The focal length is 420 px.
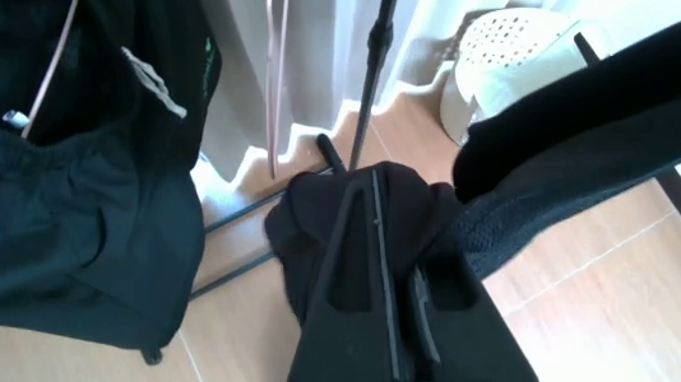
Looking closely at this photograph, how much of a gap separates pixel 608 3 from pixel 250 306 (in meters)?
1.431

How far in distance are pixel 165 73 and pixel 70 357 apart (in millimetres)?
1075

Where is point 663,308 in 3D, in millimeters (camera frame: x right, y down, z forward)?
(1026, 374, 1257)

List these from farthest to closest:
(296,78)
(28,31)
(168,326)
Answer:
(296,78)
(168,326)
(28,31)

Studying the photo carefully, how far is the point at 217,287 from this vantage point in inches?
48.69

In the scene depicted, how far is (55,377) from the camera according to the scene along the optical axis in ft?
3.813

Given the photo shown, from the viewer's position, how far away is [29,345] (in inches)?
46.67

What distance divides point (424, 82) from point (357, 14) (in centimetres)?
52.7

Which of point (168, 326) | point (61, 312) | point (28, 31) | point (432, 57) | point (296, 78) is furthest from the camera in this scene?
point (432, 57)

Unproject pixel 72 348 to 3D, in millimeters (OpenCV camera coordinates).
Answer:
(-763, 449, 1184)

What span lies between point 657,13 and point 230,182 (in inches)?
53.60

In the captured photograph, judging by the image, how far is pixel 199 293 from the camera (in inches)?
48.24

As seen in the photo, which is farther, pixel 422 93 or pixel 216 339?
pixel 422 93

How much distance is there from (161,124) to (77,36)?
15.1cm

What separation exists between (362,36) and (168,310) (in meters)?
0.758

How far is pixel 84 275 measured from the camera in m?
0.445

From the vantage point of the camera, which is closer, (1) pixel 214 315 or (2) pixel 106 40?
(2) pixel 106 40

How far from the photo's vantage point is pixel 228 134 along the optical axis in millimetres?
1114

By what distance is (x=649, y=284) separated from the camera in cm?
127.9

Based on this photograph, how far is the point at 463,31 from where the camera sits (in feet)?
3.931

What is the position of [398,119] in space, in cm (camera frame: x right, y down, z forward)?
(19.7, -24.3, 140.7)

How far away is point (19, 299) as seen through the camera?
0.350 meters

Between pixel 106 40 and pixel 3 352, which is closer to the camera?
pixel 106 40
